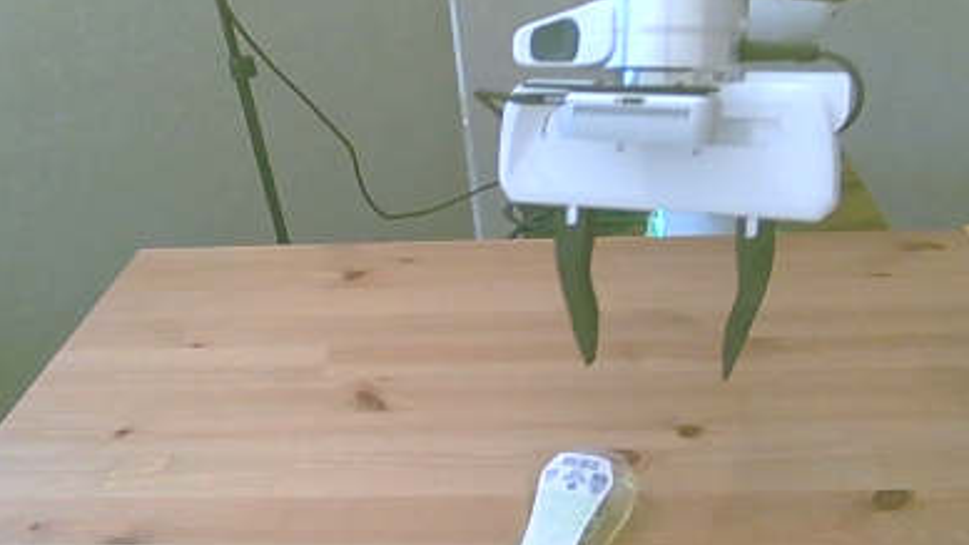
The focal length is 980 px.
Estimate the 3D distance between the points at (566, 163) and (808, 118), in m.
0.142
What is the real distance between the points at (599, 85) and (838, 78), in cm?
13.2
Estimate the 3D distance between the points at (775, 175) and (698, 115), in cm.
5.5
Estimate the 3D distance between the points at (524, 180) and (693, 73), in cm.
12.1
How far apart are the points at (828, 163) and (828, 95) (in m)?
0.038
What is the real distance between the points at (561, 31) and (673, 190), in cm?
11.0
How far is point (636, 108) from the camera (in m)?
0.563
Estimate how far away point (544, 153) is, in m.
0.585
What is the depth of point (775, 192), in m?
0.542
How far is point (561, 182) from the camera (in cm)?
58.5
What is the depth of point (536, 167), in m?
0.589
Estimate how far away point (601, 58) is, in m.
0.540
